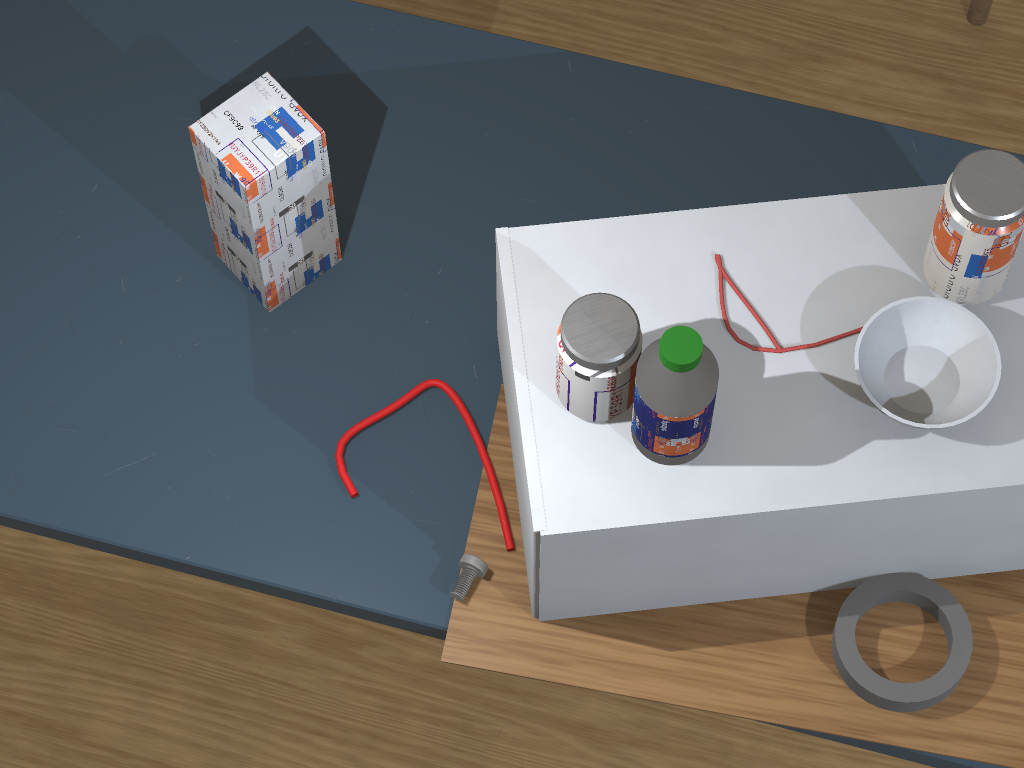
Is the bowl at (927,362) nearer than 1 metre to the camera or not? Return a boolean. false
Quick one: depth of the box at (267,190), in m? No need to be exact. approx. 2.0 metres
State how much farther from the camera point (818,98) is than point (330,182). (Unit: m) No need to be exact. approx. 1.3 metres
Where along the depth axis is the bolt at (468,575), counting from the camera, in m? No need to be exact. approx. 2.0 metres
